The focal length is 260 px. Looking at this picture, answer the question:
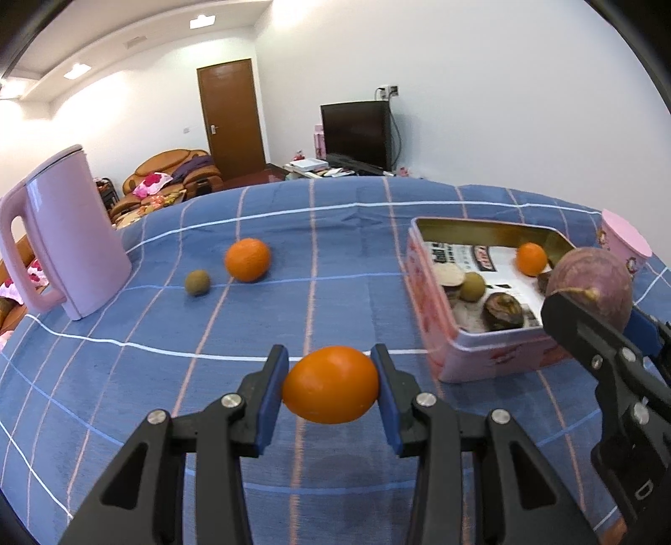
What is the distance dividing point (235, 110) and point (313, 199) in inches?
167.47

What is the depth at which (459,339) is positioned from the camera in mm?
127

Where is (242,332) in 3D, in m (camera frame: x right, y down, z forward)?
(-0.070, 0.038, 0.200)

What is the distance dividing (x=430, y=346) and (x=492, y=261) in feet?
0.494

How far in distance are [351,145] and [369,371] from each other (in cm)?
181.1

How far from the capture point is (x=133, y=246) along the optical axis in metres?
0.322

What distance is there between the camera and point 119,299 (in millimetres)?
249

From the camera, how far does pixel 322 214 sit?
0.915 ft

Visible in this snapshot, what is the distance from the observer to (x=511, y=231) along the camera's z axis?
230 millimetres

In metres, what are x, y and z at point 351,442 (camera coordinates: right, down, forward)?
(0.013, 0.088, 0.126)

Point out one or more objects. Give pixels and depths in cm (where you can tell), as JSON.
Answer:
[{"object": "small brown fruit", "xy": [197, 282], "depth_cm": 23.5}, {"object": "pink kettle", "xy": [63, 235]}, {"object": "small orange", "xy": [330, 390], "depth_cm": 8.9}]

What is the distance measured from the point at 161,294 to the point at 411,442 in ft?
0.935

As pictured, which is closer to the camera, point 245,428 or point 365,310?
point 245,428

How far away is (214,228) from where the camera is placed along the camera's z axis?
0.955 feet

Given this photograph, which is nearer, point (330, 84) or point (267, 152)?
point (330, 84)

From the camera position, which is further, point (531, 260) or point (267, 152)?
point (267, 152)

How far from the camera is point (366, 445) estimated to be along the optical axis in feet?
0.405

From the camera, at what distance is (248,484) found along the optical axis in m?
0.106
